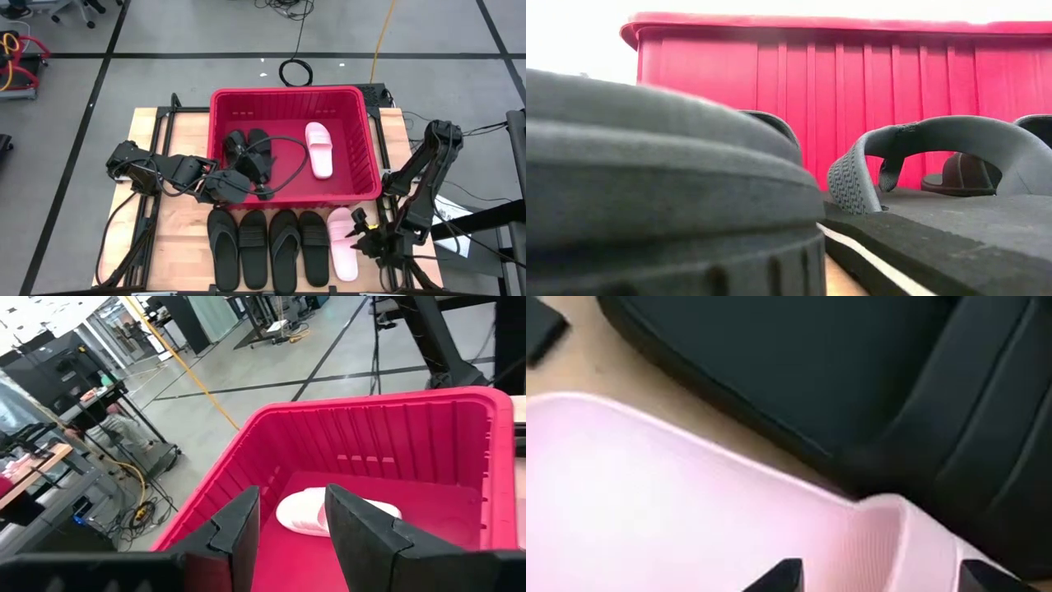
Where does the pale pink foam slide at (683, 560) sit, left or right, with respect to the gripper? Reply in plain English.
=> In the photo, the pale pink foam slide at (683, 560) is found to the left of the gripper.
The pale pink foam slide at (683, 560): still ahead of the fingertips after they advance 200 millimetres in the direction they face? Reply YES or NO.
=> NO
